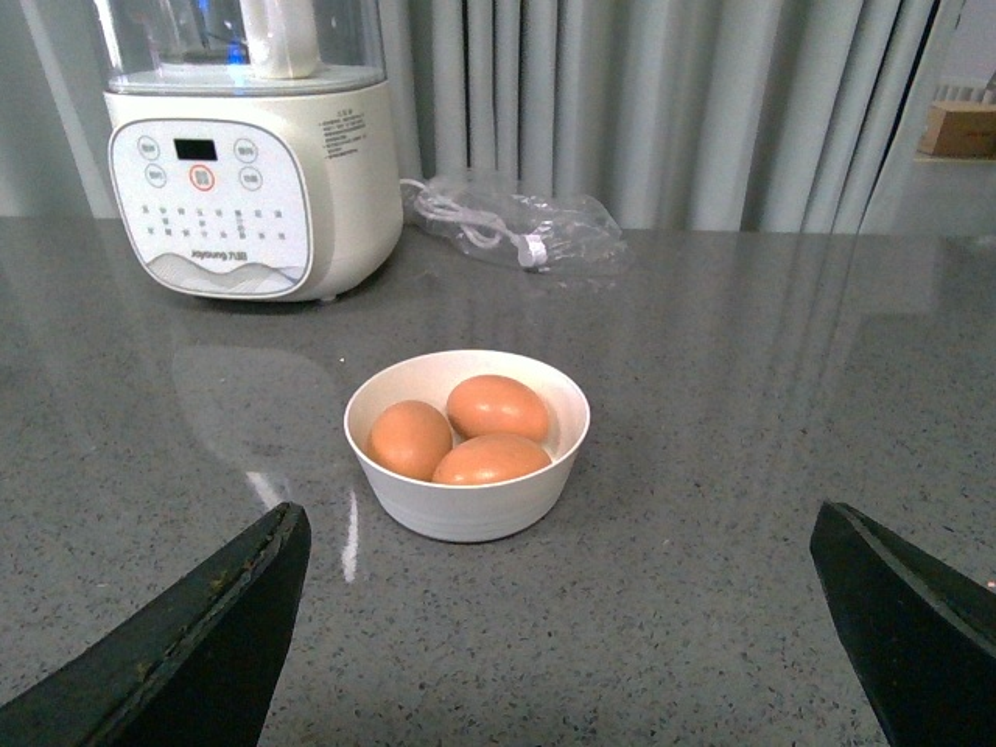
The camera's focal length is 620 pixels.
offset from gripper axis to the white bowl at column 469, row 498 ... 2.1 cm left and 10.5 cm down
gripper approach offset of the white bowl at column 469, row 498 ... 12.7 cm
